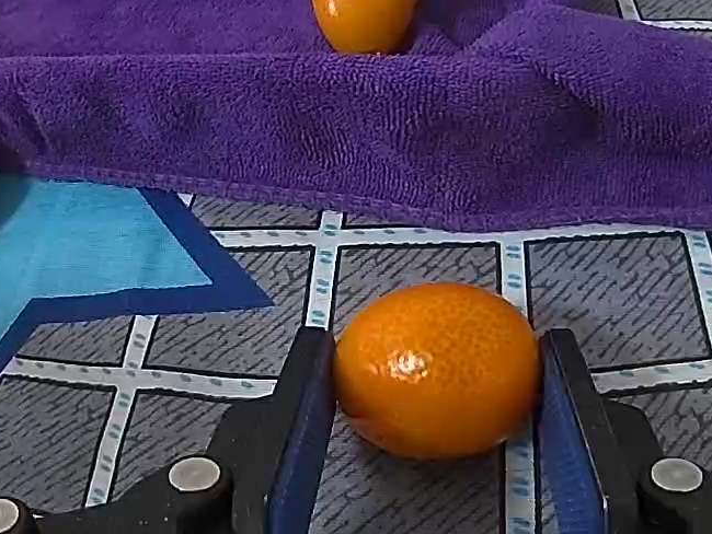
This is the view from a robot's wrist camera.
width of the smooth orange fruit:
0.03 metres
